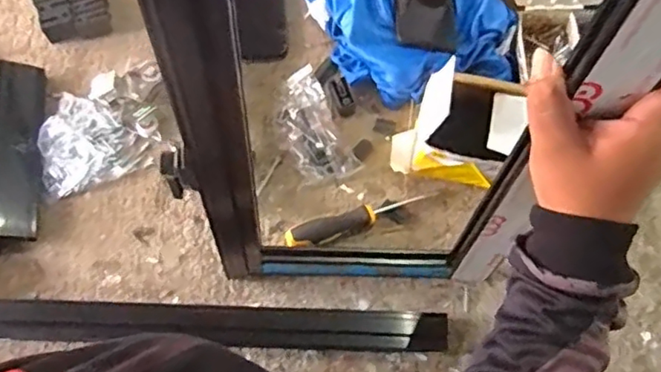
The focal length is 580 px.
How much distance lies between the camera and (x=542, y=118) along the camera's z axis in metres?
0.347

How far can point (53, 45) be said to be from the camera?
0.801 meters

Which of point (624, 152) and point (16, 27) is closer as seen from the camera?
point (624, 152)

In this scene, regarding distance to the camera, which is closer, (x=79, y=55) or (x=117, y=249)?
(x=117, y=249)

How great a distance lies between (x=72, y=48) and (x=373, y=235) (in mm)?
484

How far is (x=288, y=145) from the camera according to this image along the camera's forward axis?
75.2 centimetres

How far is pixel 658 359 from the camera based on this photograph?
2.188 feet

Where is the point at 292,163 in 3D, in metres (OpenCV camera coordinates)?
(-0.049, -0.028, 0.752)

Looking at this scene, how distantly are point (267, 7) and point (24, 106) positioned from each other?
340mm

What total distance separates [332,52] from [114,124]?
0.988ft

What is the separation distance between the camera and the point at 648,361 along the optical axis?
2.184 ft

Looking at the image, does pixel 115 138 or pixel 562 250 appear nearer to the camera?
pixel 562 250

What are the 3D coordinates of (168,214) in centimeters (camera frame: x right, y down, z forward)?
(-20.1, 3.6, 71.6)

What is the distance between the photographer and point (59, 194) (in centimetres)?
71.0

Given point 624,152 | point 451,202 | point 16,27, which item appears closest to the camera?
point 624,152

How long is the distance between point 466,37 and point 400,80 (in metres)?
0.108

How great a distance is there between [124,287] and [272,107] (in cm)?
29.5

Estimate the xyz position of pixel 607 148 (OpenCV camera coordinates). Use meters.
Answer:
(0.157, -0.021, 0.341)

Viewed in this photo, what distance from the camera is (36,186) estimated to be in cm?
70.7

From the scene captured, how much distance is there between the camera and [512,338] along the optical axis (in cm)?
38.2

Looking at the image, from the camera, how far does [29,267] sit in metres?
0.669

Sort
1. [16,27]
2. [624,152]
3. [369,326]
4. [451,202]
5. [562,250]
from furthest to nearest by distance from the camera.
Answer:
[16,27]
[451,202]
[369,326]
[562,250]
[624,152]

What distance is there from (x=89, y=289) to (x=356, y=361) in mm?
326
